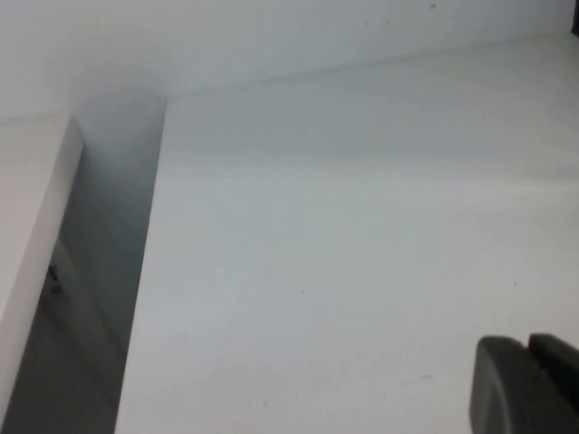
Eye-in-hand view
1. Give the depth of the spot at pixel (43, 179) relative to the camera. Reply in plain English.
The range from the camera to the spot at pixel (43, 179) is 45.3 cm.
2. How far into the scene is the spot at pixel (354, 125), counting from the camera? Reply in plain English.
The distance between the lens and the spot at pixel (354, 125) is 47.6 cm.
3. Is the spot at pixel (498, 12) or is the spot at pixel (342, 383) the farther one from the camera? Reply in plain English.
Comparing how far the spot at pixel (498, 12) and the spot at pixel (342, 383) are from the camera, the farther is the spot at pixel (498, 12).
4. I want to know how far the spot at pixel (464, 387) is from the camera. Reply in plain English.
The z-distance from the camera to the spot at pixel (464, 387) is 27.1 cm.
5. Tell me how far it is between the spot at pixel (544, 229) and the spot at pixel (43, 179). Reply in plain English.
In the real scene, the spot at pixel (544, 229) and the spot at pixel (43, 179) are separated by 35.8 cm, point to point.
